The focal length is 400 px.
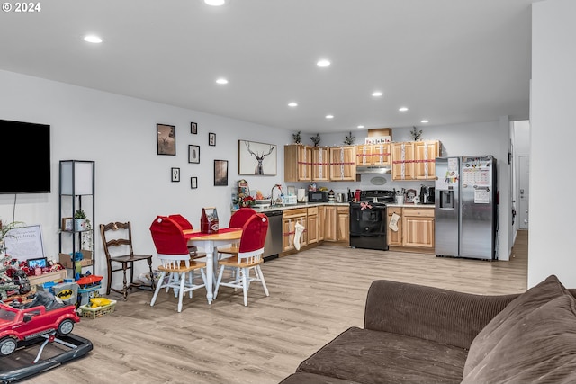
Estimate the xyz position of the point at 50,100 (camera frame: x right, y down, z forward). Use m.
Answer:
(-2.64, -1.02, 4.50)

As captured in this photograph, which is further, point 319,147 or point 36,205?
point 319,147

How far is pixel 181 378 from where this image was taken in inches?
114

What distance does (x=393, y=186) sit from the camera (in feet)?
28.9

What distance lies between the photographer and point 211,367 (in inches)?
120

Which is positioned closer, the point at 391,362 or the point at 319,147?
the point at 391,362

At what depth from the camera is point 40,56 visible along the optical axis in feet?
12.0

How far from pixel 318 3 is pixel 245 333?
2.84 metres

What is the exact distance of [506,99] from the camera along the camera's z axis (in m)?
5.71

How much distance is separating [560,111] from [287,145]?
6.45m

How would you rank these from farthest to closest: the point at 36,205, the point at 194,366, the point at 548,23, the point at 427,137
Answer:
the point at 427,137
the point at 36,205
the point at 194,366
the point at 548,23

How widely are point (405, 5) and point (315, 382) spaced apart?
92.1 inches

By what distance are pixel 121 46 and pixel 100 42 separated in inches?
6.6

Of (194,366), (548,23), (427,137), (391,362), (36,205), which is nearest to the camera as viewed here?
(391,362)

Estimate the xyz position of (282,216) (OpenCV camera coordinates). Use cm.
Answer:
(-11, 45, 748)

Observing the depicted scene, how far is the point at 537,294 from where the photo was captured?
1.78 metres

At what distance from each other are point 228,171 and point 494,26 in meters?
4.85

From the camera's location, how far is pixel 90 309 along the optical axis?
4152mm

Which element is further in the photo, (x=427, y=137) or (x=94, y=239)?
(x=427, y=137)

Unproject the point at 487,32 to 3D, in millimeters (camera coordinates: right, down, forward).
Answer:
(1556, -1244, 3152)

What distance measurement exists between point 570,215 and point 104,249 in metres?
4.74

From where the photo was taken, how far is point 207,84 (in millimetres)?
4734

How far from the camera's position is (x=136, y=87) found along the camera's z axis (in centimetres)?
485
